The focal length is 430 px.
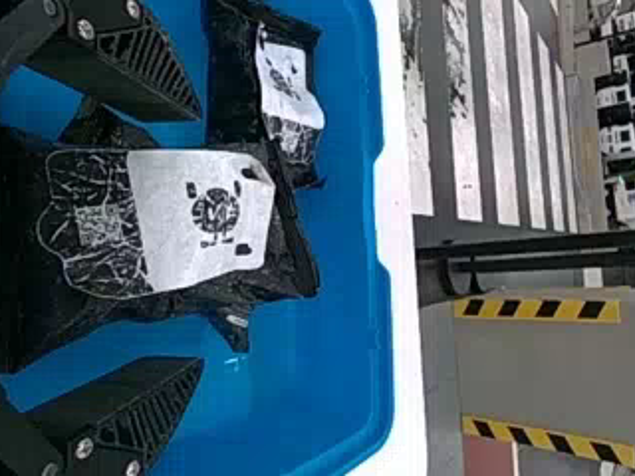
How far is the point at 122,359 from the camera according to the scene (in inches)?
9.51

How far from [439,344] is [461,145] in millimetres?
1218

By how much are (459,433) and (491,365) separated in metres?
0.413

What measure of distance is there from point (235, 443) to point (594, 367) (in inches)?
81.40

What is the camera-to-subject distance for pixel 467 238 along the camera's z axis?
2.509 m

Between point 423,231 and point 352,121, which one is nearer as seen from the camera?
point 352,121

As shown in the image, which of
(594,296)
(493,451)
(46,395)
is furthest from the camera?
(493,451)

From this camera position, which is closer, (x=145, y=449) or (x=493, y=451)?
(x=145, y=449)

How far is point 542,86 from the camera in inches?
173.06

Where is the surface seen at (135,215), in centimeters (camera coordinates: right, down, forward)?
(-6.6, -0.8, 16.5)

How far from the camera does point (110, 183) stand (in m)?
0.162

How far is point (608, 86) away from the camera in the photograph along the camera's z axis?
6422mm

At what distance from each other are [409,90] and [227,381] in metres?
2.082

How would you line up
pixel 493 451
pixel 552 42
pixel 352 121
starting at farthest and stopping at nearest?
1. pixel 552 42
2. pixel 493 451
3. pixel 352 121

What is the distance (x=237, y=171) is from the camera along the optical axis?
19.6cm

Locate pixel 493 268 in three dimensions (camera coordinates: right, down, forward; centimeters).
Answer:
(96.2, 16.9, 227.7)

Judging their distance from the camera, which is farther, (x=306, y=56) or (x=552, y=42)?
(x=552, y=42)

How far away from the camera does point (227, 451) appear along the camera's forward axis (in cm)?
24.9

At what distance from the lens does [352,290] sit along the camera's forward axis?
302 mm

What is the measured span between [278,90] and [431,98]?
7.320ft

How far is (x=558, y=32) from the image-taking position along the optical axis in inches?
209.53

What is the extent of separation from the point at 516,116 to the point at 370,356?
3806 millimetres

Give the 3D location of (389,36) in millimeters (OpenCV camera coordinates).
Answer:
(82, -226, 476)
